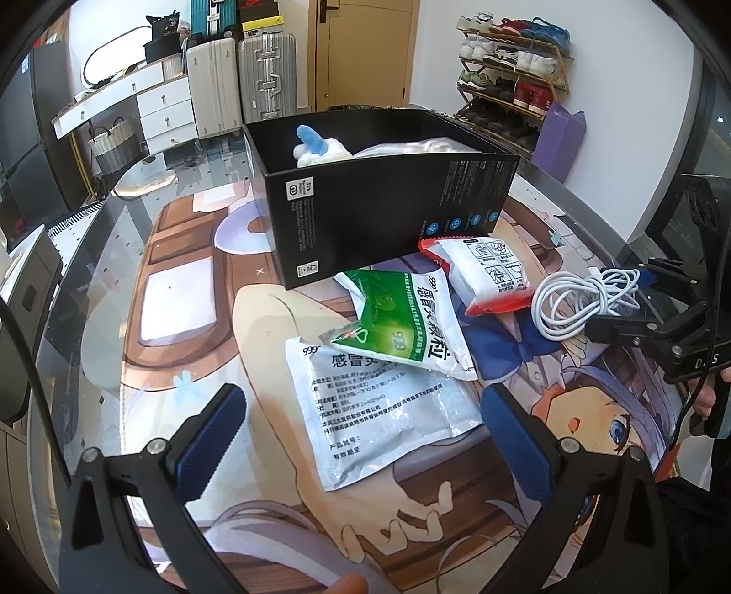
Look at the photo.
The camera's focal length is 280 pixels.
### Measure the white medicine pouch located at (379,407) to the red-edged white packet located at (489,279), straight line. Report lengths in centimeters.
Approximately 9.2 centimeters

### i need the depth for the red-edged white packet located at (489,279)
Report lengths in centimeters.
Approximately 14.6 centimeters

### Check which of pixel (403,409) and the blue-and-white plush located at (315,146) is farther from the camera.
The blue-and-white plush located at (315,146)

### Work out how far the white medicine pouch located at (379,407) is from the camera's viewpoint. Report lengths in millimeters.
Approximately 115 millimeters

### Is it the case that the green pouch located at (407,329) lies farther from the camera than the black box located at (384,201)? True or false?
False

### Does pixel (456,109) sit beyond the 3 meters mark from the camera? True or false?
False

